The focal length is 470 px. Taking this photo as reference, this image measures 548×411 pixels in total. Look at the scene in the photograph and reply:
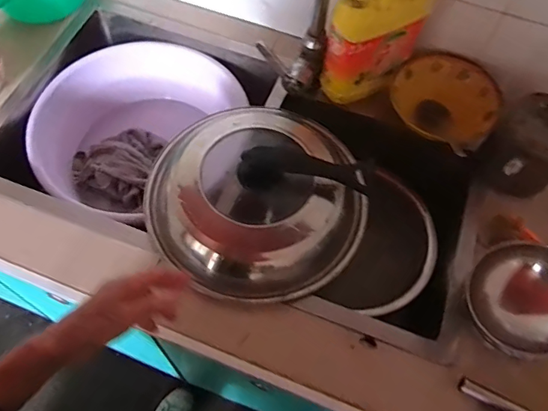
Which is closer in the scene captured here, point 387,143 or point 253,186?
point 253,186

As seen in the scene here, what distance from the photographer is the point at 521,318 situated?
1.861 feet

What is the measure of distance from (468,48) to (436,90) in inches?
3.27

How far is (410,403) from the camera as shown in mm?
582

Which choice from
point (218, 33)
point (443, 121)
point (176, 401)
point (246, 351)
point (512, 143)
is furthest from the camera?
point (176, 401)

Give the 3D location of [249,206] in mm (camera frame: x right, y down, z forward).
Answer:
(-36, 1, 693)

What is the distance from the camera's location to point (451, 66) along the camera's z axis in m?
0.78

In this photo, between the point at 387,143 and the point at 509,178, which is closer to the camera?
the point at 509,178

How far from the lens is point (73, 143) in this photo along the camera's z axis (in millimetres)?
853

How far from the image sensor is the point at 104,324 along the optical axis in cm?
41.2

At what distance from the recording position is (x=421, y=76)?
781mm

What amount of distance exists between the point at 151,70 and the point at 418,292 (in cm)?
62.2

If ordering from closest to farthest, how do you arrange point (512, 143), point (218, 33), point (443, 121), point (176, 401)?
1. point (512, 143)
2. point (443, 121)
3. point (218, 33)
4. point (176, 401)

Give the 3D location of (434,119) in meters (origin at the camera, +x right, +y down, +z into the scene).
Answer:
(0.259, -0.138, 0.766)

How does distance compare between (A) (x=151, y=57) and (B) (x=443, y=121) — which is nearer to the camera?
(B) (x=443, y=121)

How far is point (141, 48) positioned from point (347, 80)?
40.2cm

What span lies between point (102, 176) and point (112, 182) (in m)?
0.02

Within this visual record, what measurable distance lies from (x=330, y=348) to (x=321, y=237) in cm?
14.7

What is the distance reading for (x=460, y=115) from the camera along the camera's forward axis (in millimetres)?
802

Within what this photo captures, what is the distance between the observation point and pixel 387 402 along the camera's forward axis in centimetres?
58.9

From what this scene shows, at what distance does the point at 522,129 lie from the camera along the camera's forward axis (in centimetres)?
67.3

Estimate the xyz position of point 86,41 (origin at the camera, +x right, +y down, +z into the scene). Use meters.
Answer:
(-0.343, -0.300, 0.848)

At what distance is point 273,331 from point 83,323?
0.930ft
